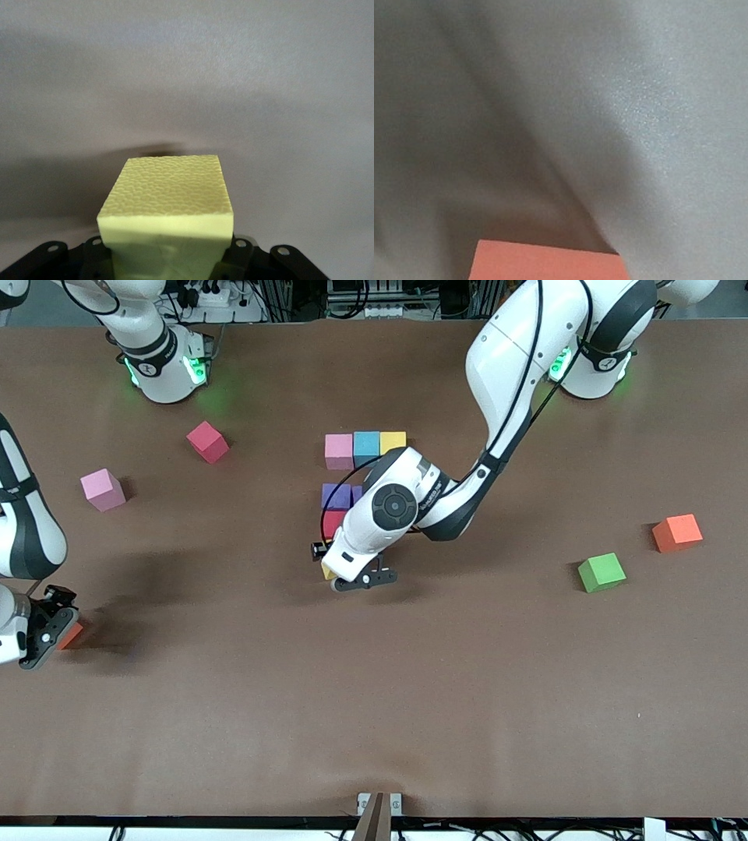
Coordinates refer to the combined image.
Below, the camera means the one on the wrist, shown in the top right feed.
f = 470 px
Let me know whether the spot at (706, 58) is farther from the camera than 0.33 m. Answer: no
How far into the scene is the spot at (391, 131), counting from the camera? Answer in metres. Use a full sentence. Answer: From the look of it, the spot at (391, 131) is 0.185 m from the camera.
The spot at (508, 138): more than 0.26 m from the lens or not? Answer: no
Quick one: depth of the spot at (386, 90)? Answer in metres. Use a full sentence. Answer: In camera coordinates, the spot at (386, 90) has a depth of 0.181 m.
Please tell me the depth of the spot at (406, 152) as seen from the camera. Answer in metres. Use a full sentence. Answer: The camera is separated from the spot at (406, 152) by 0.187 m.
